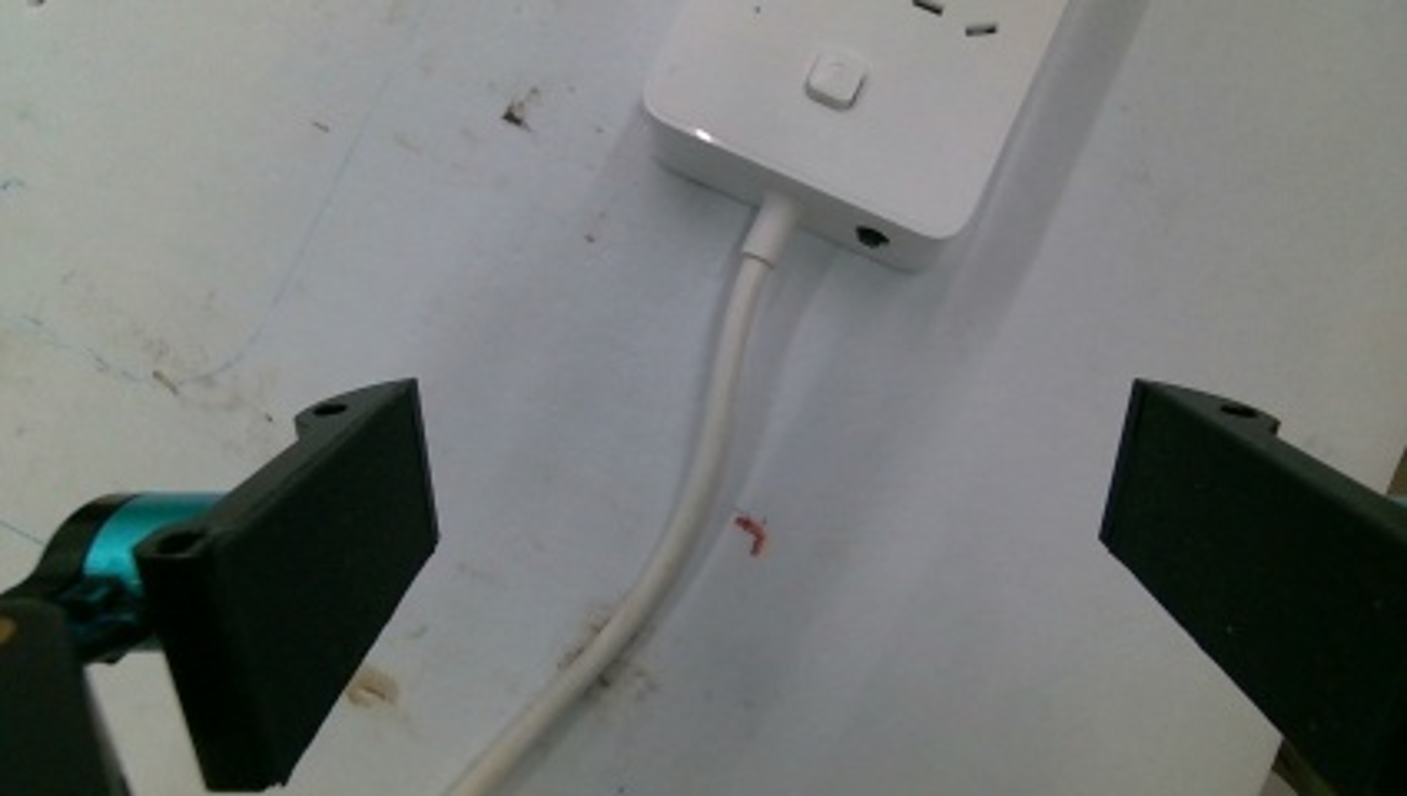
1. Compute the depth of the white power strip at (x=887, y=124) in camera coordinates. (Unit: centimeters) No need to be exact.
The camera is 17 cm from the white power strip at (x=887, y=124).
